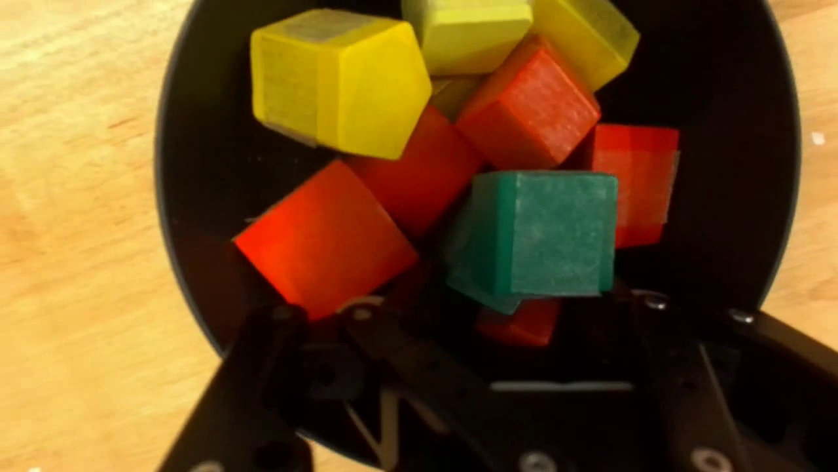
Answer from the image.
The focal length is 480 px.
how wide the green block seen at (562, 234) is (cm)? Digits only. 3.8
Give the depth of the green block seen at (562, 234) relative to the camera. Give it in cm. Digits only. 11.9
